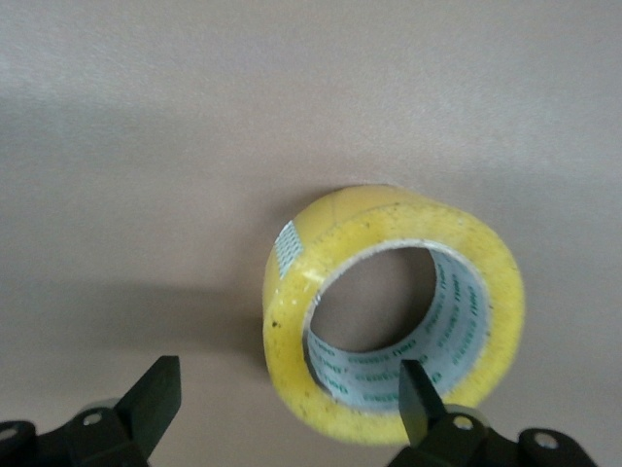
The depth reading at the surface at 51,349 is 17.7 centimeters.
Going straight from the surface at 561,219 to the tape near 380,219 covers 12.5 centimeters.
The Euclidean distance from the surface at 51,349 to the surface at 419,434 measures 16.9 centimeters.
